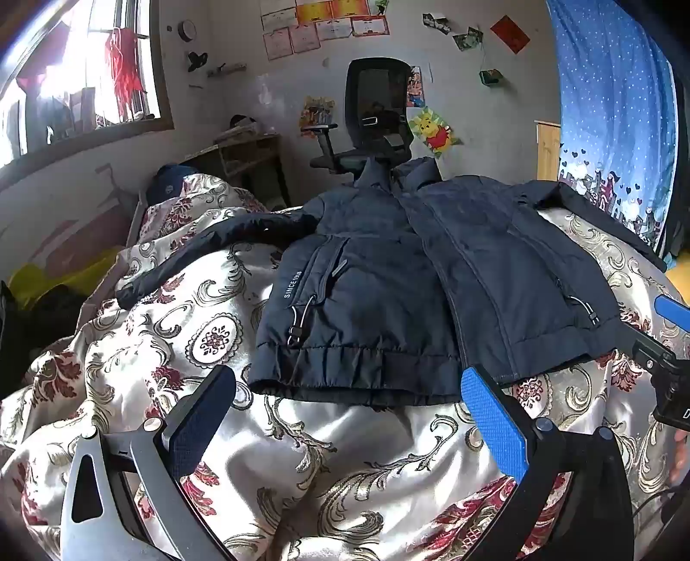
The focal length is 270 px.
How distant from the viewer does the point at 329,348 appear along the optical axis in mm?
230

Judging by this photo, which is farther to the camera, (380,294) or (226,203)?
(226,203)

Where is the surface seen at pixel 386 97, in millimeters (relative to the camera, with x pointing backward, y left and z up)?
(-1042, -200, 950)

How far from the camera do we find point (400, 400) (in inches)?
8.77

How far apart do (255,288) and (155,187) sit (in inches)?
34.50

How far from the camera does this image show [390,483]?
16.6cm

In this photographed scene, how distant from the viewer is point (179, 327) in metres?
0.276

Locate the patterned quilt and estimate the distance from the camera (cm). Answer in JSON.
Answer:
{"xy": [302, 466], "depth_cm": 15.1}

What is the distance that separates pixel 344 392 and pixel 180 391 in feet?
0.471

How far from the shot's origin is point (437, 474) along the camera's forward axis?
16.9cm

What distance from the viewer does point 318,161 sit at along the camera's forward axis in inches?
52.02

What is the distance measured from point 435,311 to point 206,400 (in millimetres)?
236

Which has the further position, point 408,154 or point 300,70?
point 300,70

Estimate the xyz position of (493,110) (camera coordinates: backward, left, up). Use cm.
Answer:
(-157.6, -124.9, 151.4)

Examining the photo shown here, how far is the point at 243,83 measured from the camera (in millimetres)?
1494

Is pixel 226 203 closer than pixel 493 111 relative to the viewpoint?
Yes

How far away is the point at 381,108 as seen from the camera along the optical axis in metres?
1.070

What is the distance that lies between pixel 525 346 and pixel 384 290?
16.8cm
